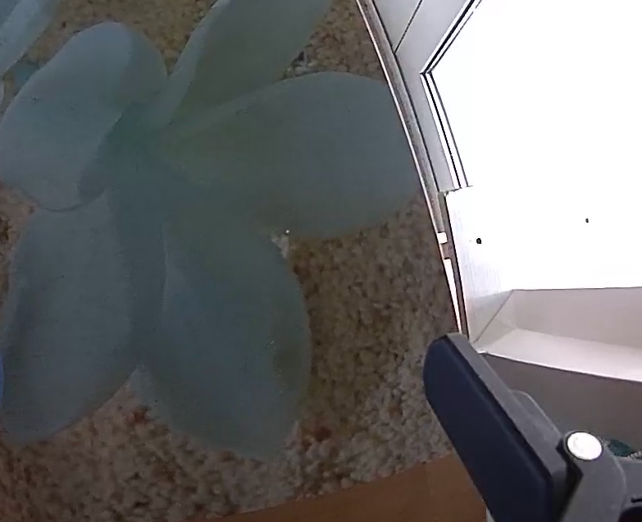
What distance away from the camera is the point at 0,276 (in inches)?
7.42

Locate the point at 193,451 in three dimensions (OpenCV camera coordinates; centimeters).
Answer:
(-5.0, 8.1, 19.6)

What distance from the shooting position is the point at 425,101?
0.95 meters

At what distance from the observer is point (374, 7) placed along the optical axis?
99.4cm

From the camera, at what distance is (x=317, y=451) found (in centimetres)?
20.2

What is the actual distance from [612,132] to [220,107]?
48.6 cm

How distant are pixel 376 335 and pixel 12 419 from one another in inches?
6.42

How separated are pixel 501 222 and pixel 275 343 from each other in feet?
1.23

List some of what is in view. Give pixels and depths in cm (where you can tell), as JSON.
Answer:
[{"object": "white box", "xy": [636, 373]}, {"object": "flower-patterned table", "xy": [211, 160], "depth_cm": 20.3}]

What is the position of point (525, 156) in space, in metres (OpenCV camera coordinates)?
(0.321, -0.148, 0.721)

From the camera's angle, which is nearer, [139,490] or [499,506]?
[499,506]

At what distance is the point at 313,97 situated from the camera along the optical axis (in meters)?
0.21

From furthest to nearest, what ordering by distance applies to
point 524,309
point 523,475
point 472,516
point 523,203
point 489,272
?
point 523,203 → point 489,272 → point 524,309 → point 472,516 → point 523,475

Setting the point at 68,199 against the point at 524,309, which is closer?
the point at 68,199

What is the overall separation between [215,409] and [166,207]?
87mm

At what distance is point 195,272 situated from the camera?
200 mm

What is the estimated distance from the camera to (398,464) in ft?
0.68

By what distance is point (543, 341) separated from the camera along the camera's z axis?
0.36 metres
